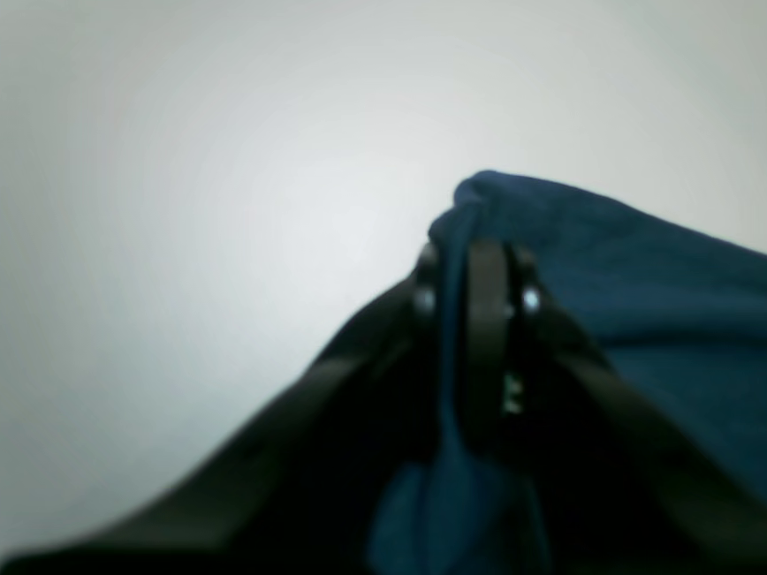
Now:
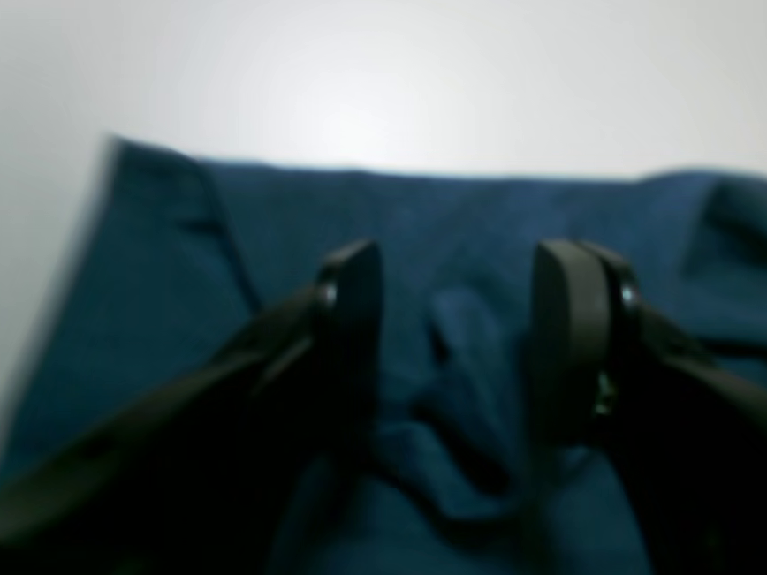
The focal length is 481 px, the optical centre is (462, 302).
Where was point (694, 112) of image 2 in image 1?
out of view
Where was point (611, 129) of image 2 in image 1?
out of view
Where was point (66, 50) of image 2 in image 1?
out of view
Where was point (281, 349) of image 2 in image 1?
on the gripper
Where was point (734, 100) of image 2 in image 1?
out of view
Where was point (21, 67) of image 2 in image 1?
out of view
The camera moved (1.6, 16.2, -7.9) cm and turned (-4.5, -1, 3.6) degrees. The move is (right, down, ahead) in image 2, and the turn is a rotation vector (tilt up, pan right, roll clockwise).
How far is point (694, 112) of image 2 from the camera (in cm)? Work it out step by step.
Match in image 1: out of view, so can't triangulate
Depth by eye ~ 20.3 cm
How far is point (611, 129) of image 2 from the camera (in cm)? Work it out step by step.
Match in image 1: out of view, so can't triangulate
Depth by eye ~ 19.2 cm
